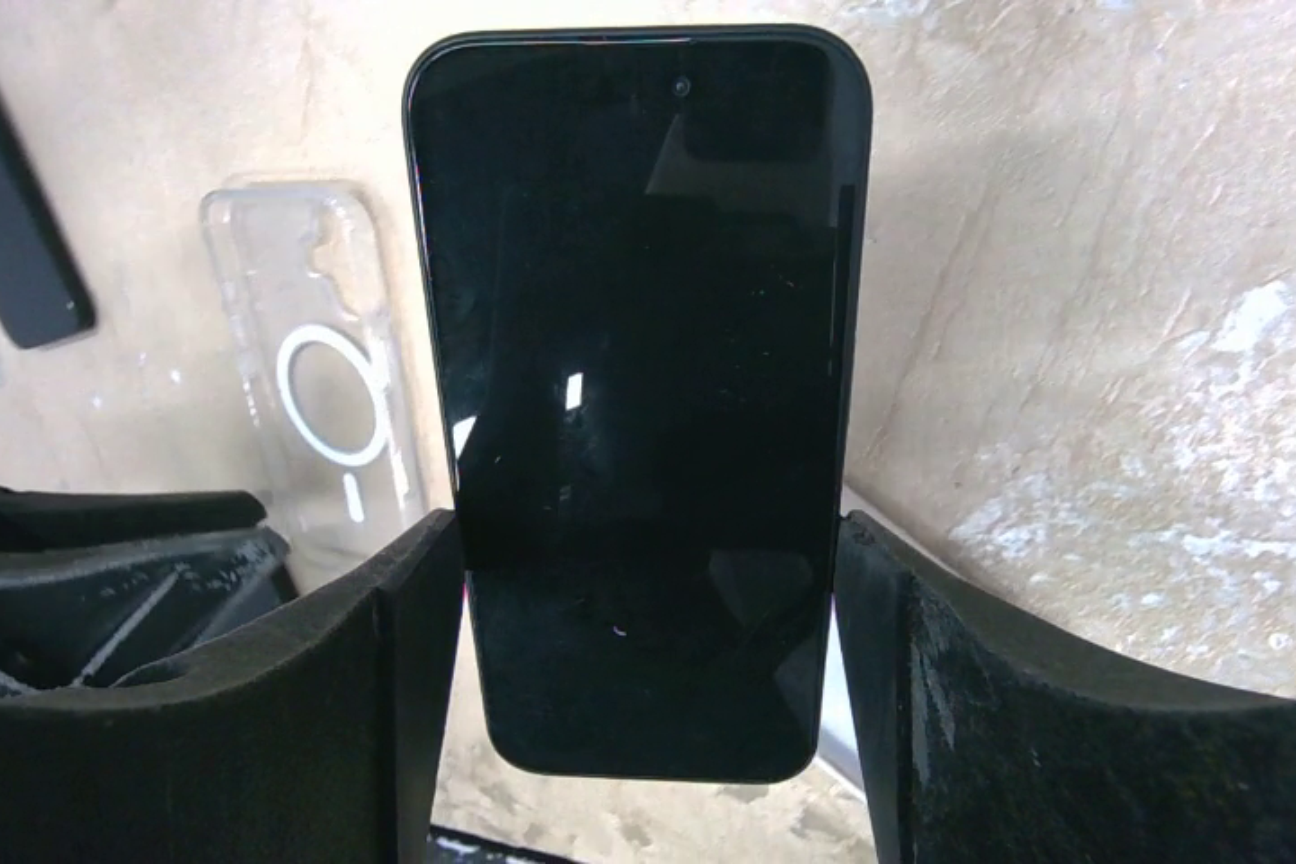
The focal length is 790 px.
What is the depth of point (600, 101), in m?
0.11
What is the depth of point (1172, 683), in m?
0.07
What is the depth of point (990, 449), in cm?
19.3
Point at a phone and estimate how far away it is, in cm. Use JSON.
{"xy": [638, 161], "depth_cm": 11.7}
